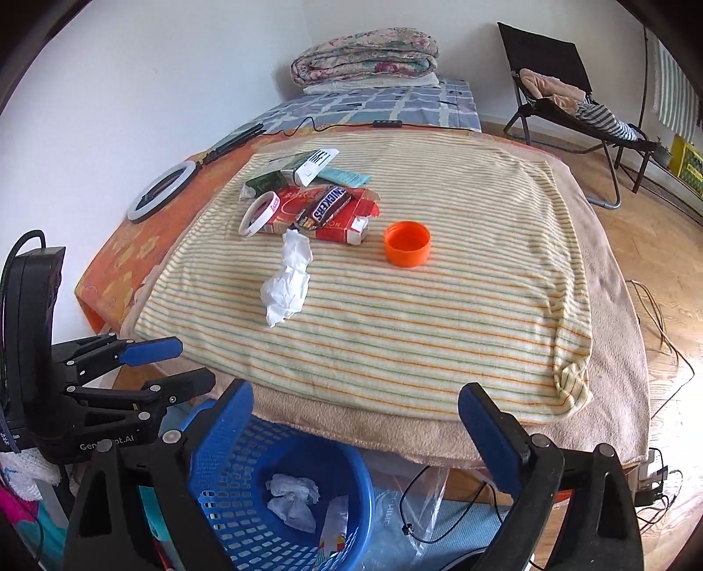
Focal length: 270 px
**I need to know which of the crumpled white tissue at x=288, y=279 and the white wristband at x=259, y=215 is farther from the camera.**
The white wristband.

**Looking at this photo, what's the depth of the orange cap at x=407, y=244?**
271mm.

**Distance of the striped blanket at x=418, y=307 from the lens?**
237mm.

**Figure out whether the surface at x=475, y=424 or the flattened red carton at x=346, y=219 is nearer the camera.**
The surface at x=475, y=424.

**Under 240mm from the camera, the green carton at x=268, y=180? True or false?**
False.

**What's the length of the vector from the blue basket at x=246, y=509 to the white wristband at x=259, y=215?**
457mm.

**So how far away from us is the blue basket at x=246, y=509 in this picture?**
326mm.

